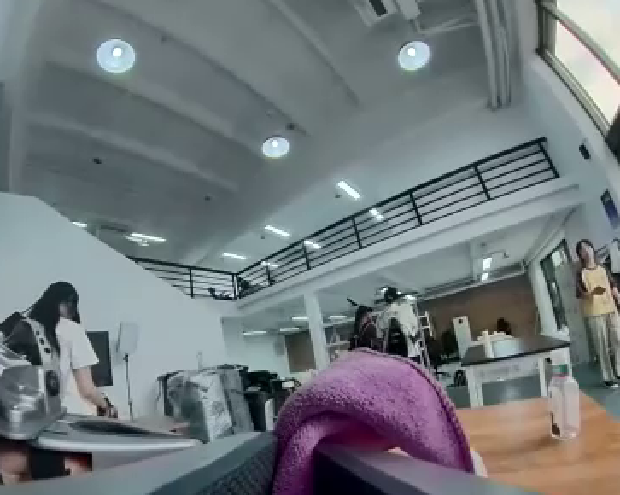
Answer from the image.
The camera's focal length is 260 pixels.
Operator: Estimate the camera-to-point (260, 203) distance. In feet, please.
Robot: It's about 19.7 feet away.
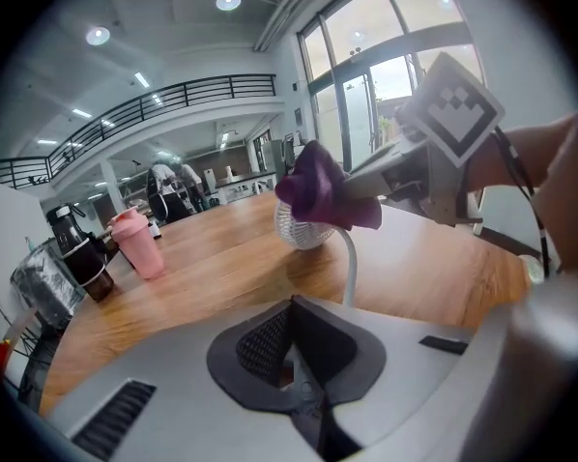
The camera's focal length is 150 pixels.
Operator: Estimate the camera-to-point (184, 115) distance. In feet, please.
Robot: It's about 8.1 feet away.
